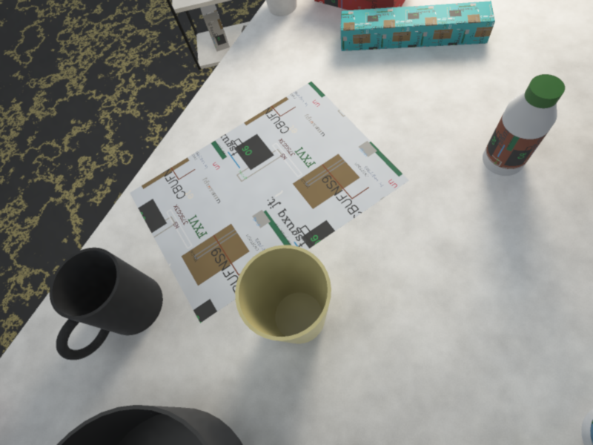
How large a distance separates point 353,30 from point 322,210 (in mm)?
267

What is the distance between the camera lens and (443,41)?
55.5cm

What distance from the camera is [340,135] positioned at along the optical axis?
20.50 inches

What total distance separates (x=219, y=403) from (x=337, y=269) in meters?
0.187

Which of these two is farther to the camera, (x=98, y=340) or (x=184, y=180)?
(x=184, y=180)

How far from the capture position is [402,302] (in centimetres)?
42.0

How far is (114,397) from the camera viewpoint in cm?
42.0

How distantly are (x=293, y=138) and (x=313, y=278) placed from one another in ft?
0.738

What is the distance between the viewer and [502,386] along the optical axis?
376mm

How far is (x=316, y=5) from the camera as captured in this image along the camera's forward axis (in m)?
0.632

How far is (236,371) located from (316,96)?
0.374m

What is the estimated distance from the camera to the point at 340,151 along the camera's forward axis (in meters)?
0.510

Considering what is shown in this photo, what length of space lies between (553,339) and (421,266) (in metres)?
0.140

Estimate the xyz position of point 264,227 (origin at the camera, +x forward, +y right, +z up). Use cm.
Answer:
(47.9, -3.9, -0.6)

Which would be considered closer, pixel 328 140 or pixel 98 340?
pixel 98 340

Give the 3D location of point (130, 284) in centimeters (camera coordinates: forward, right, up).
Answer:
(39.0, -16.5, -6.1)

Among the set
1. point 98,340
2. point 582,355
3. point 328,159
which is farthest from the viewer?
point 328,159

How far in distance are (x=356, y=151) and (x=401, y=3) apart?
10.62 inches

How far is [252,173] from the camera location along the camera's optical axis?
51.4 cm

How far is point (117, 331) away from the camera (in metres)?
0.420

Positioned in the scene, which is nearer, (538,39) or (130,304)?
(130,304)

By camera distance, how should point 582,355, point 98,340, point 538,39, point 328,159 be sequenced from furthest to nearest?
point 538,39 → point 328,159 → point 98,340 → point 582,355

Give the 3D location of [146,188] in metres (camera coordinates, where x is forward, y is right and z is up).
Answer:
(0.527, -0.201, 0.046)
